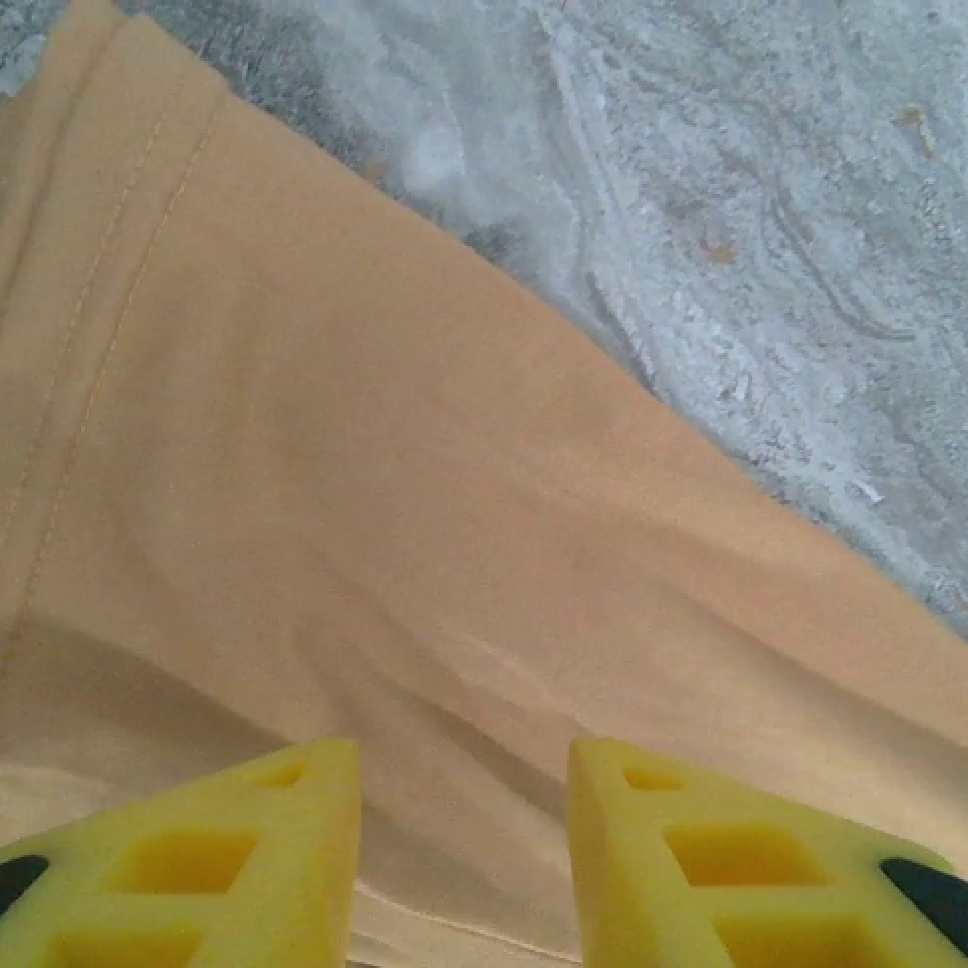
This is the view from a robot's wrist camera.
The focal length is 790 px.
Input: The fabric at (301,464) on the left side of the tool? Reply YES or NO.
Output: YES
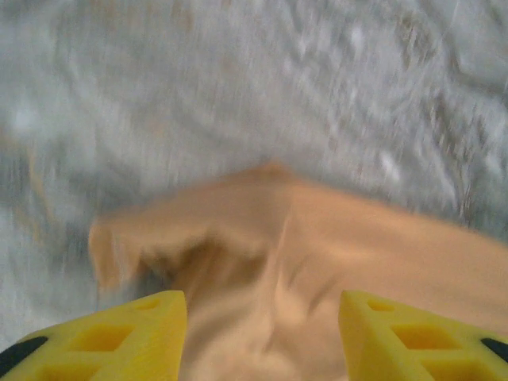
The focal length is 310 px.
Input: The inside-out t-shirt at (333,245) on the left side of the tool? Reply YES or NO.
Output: NO
